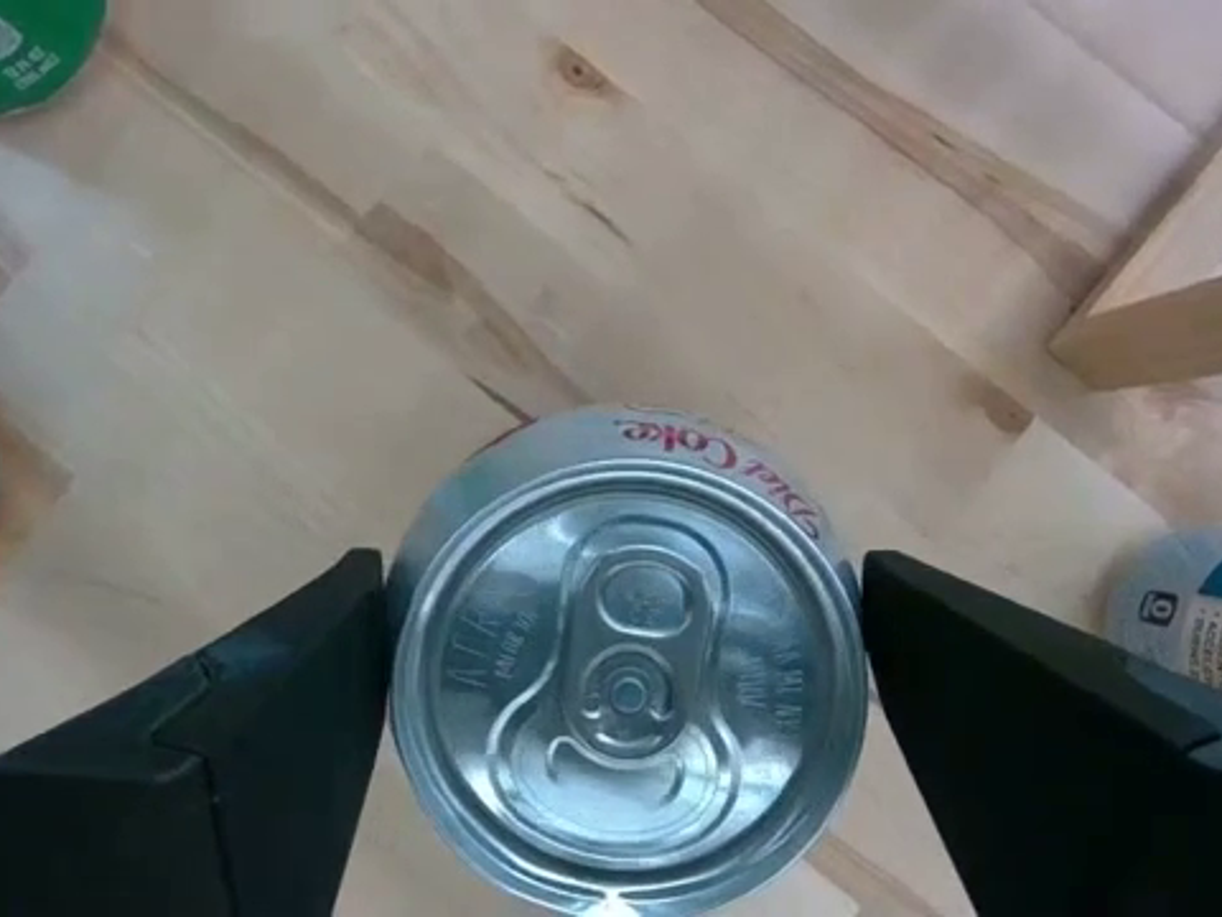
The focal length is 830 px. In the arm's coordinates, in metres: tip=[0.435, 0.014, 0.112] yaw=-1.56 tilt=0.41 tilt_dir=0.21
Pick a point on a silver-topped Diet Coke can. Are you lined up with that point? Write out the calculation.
Silver-topped Diet Coke can: pixel (630, 676)
Spot straight below the gripper: (652, 592)
Error right in the picture ≈ -0.003 m
Error up in the picture ≈ -0.008 m
Picture right, in the arm's axes = (cos(yaw), sin(yaw)) = (cos(-1.56), sin(-1.56)) = (0.011, -1.000)
Picture up, in the arm's axes = (-sin(yaw), cos(yaw)) = (1.000, 0.011)
Move = error right · picture right + error up · picture up = -0.003 · (0.011, -1.000) + (-0.008) · (1.000, 0.011) = (-0.008, 0.003) m
Goal = tip + move = (0.435, 0.014) + (-0.008, 0.003) = (0.427, 0.017) m
Length of the move = √((-0.008)² + 0.003²) = 0.009 m
Lined up (within 0.02 m)? 0.009 < 0.02, so yes
